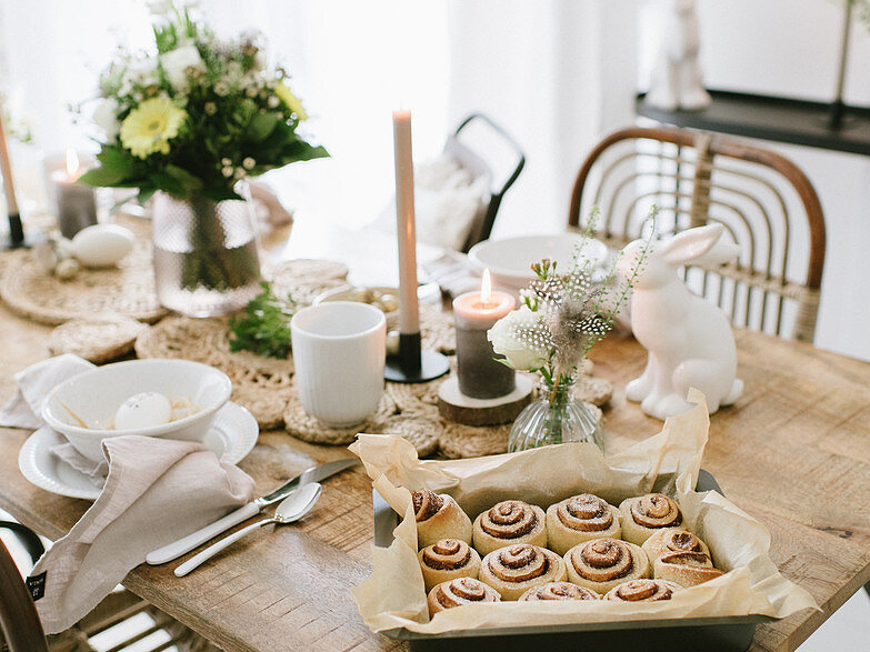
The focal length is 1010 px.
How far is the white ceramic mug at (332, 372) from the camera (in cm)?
110.2
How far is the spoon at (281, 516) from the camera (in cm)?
97.5
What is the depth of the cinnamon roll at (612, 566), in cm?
78.8
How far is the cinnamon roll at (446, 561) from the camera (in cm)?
79.7
